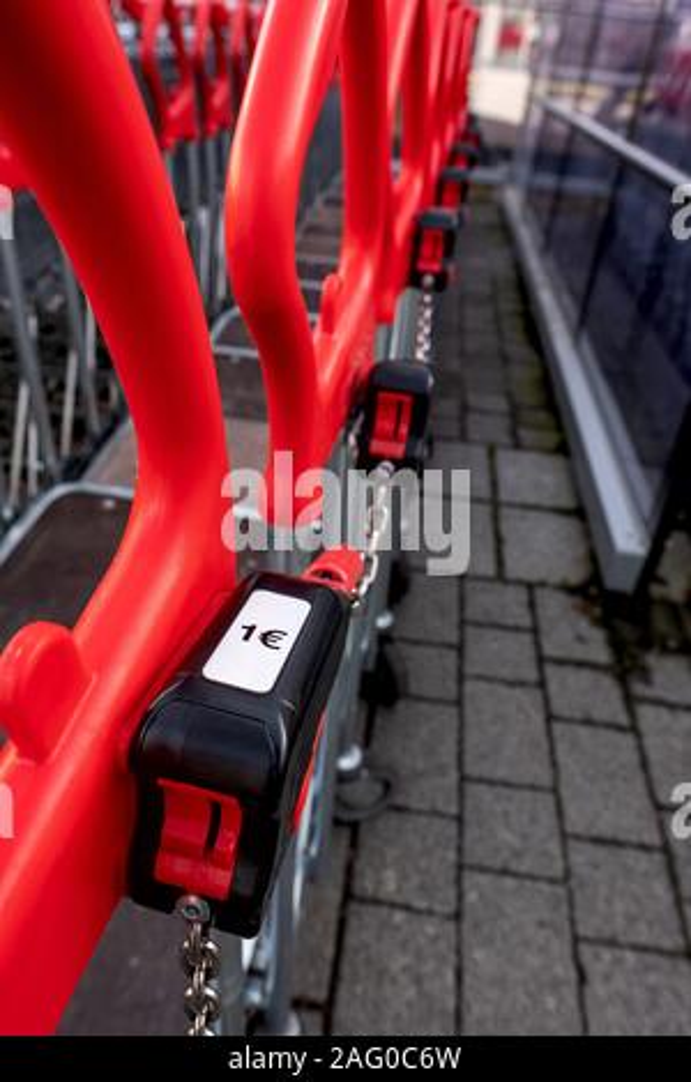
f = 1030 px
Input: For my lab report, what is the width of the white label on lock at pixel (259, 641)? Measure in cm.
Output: A gripper closing on the white label on lock at pixel (259, 641) needs an opening of about 2.2 cm.
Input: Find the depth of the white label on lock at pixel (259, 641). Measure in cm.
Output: In camera coordinates, the white label on lock at pixel (259, 641) has a depth of 34.3 cm.
